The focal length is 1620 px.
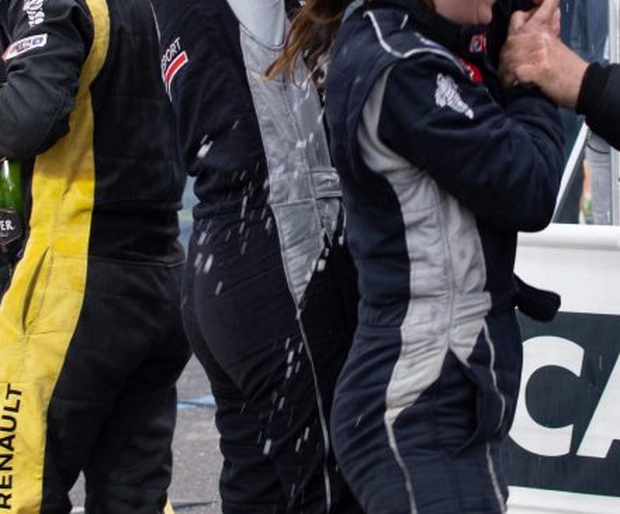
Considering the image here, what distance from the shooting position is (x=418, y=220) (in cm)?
271

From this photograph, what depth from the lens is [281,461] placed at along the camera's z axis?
3.20 m

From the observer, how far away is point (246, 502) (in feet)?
10.8

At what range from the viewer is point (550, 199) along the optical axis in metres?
2.70

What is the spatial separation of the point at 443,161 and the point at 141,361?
1.24 meters

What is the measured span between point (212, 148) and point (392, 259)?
57cm

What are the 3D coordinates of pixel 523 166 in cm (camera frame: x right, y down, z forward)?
(35, -15, 265)

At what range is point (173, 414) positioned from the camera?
387 centimetres

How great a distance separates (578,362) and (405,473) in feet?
6.66

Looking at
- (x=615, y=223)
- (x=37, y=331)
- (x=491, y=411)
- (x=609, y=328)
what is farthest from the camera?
(x=615, y=223)

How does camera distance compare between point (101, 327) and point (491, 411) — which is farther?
point (101, 327)

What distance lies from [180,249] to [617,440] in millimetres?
1507

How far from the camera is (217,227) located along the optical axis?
3165 millimetres

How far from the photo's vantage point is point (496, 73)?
2931 mm

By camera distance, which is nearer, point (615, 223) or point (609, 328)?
point (609, 328)

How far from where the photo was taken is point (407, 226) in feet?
8.91

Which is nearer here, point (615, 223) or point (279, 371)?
point (279, 371)

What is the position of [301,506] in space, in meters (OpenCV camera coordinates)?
(-0.02, 0.48, 3.21)

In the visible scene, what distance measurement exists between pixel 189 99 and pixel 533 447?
199 cm

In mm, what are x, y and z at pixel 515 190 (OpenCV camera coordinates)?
(335, -108, 2644)

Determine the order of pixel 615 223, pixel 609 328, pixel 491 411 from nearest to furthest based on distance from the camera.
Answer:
pixel 491 411
pixel 609 328
pixel 615 223

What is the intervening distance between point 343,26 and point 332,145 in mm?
216

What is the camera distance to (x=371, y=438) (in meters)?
2.76
